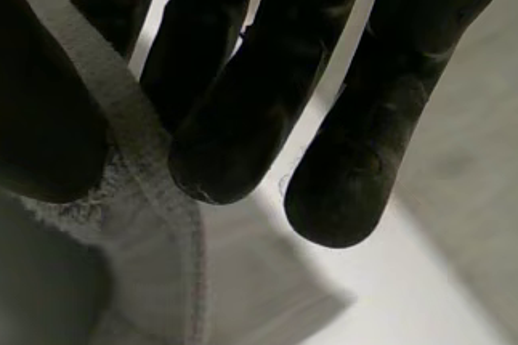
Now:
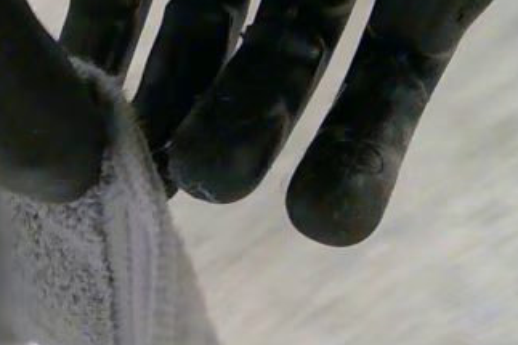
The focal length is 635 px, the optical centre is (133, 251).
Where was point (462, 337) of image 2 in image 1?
out of view
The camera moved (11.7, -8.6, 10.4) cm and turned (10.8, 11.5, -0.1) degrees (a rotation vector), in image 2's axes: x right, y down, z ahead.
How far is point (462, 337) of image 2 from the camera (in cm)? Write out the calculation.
Same point in image 1: out of view, so can't triangulate
Estimated depth ≈ 49.8 cm
